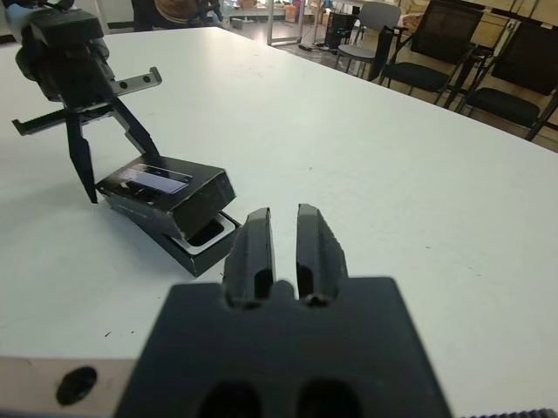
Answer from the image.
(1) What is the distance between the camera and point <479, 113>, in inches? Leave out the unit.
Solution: 80.7
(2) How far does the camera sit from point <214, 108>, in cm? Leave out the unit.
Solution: 40.3
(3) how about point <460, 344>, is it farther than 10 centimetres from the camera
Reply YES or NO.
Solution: YES.
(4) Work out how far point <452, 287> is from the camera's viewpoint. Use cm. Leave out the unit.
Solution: 21.4
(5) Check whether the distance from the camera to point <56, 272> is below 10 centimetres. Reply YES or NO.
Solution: NO.
